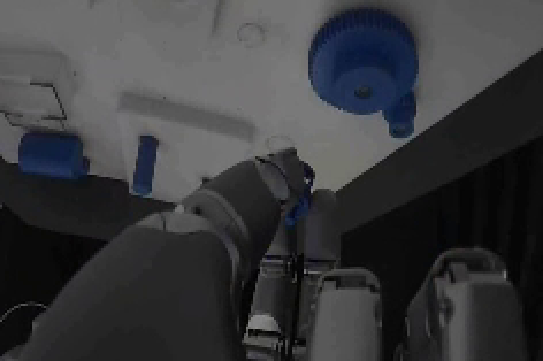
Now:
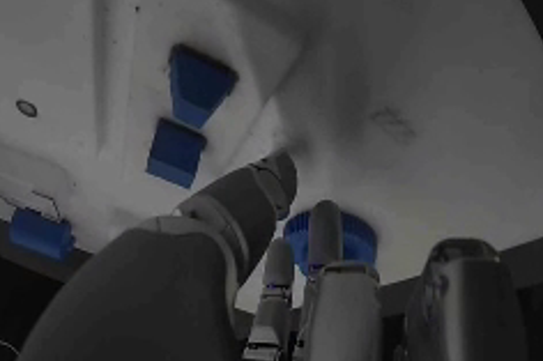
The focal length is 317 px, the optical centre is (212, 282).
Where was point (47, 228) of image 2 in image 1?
[55, 146]
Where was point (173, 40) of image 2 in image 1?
out of view
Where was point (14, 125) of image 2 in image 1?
[4, 6]
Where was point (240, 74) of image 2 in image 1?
out of view
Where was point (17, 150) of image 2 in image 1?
[12, 49]
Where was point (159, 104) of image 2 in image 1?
out of view
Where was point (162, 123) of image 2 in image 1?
out of view
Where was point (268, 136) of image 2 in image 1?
out of view
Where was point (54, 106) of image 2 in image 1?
out of view
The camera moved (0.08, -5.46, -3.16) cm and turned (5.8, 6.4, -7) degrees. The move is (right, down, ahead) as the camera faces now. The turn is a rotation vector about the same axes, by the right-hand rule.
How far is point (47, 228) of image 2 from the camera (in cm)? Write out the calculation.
Match in image 1: (55, 146)
Lens distortion: too large to triangulate
Estimated depth: about 30.3 cm
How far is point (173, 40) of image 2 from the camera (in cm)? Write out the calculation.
Match in image 1: out of view, so can't triangulate
Estimated depth: about 9.7 cm
